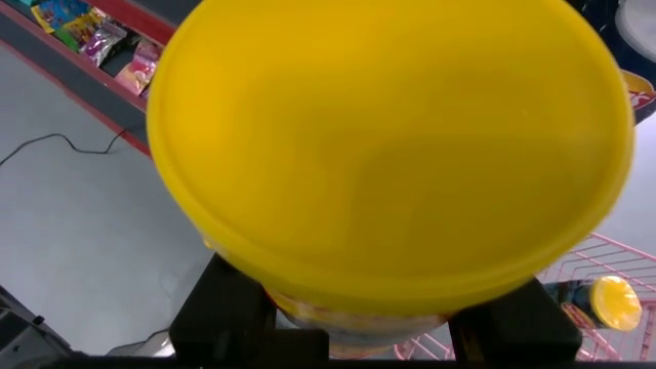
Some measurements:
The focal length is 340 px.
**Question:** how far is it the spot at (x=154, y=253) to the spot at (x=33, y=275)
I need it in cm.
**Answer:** About 46.0 cm.

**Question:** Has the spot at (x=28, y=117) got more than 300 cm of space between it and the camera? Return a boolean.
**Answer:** False

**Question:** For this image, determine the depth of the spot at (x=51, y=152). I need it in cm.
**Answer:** About 145.8 cm.

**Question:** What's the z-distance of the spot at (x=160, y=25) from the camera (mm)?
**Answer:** About 509 mm.

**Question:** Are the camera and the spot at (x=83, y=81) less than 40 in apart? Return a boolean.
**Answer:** False

